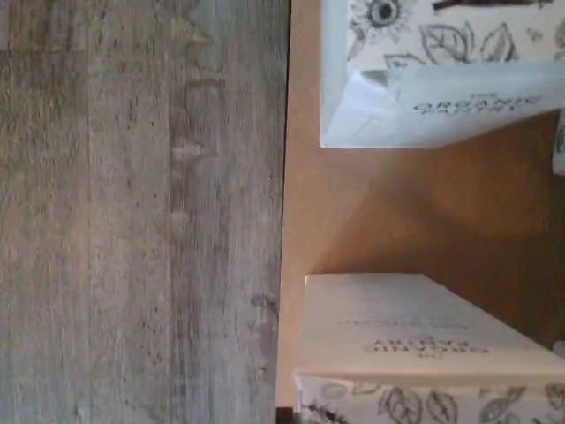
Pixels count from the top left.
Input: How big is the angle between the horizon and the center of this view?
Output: 87 deg.
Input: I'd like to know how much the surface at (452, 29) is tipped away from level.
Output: 6 deg.
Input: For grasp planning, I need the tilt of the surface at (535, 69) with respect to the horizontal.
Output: 77 deg.
